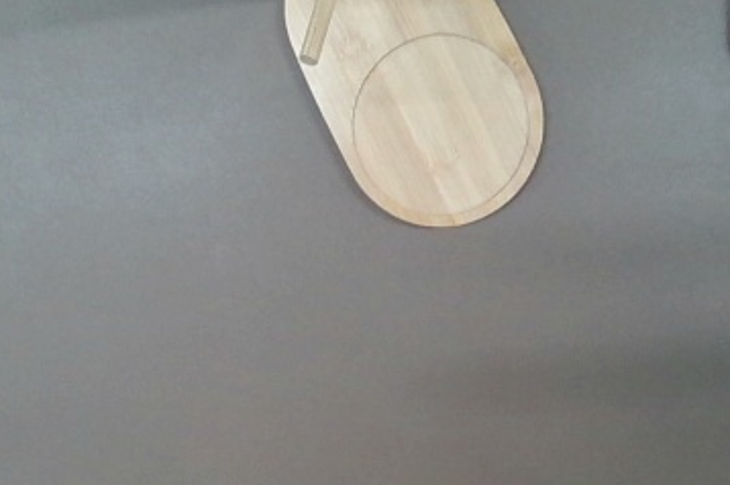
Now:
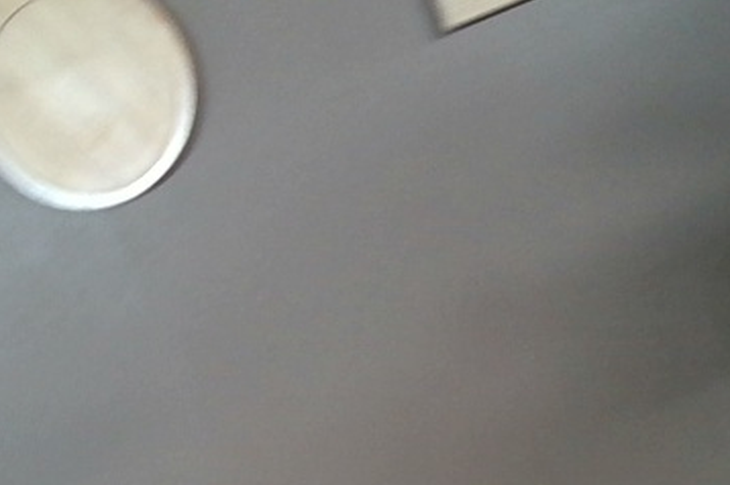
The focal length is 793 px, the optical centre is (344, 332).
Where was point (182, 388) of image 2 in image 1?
[415, 398]
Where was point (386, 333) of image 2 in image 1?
[606, 411]
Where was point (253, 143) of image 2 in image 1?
[562, 217]
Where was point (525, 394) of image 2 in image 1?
out of view
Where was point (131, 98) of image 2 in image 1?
[481, 145]
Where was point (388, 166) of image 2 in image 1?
[665, 275]
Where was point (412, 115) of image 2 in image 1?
[701, 242]
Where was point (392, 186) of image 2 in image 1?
[661, 293]
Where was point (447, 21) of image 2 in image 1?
out of view
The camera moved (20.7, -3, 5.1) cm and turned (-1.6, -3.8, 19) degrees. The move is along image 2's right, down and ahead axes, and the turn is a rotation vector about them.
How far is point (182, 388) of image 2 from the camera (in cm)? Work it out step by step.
Match in image 1: (415, 398)
Lens distortion: small
Corrected for the turn = (415, 398) rotated by (1.6, 3.8, -19) degrees = (481, 341)
Shift in x = 481 − 182 = 299 px
Pixels from centre = 481 − 344 = 137 px
Depth = (focal length × move right − pixels from centre × move ahead) ÷ shift = (793 × 20.7 − 137 × 5.1) ÷ 299 = (16415.1 − 698.7) ÷ 299 = 15716.4 ÷ 299 = 52.6 cm
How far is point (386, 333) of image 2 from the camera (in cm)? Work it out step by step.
Match in image 1: (606, 411)
Lens distortion: small
Corrected for the turn = (606, 411) rotated by (1.6, 3.8, -19) degrees = (673, 290)
Shift in x = 673 − 386 = 287 px
Pixels from centre = 673 − 344 = 329 px
Depth = (focal length × move right − pixels from centre × move ahead) ÷ shift = (793 × 20.7 − 329 × 5.1) ÷ 287 = (16415.1 − 1677.9) ÷ 287 = 14737.2 ÷ 287 = 51.3 cm
